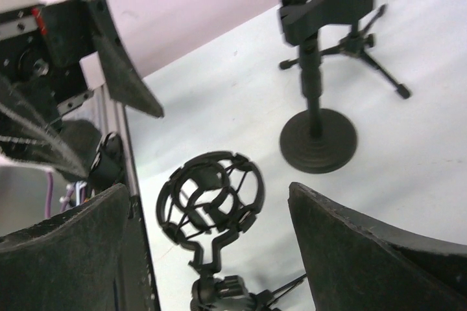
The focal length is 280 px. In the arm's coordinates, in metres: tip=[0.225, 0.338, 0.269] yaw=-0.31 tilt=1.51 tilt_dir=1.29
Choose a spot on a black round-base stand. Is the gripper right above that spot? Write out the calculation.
Black round-base stand: pixel (318, 153)
Going straight down, the gripper lands at: (280, 282)
Gap right in the picture ≈ 0.080 m
Gap up in the picture ≈ 0.161 m
Picture right, in the arm's axes = (cos(yaw), sin(yaw)) = (cos(-0.31), sin(-0.31)) = (0.952, -0.305)
Picture up, in the arm's axes = (-sin(yaw), cos(yaw)) = (0.305, 0.952)
Move = gap right × picture right + gap up × picture up = 0.080 × (0.952, -0.305) + 0.161 × (0.305, 0.952) = (0.125, 0.129) m
Target = tip + move = (0.225, 0.338) + (0.125, 0.129) = (0.350, 0.467) m
Distance to move = √(0.125² + 0.129²) = 0.180 m
Lined up (within 0.02 m)? 0.180 ≥ 0.02, so no
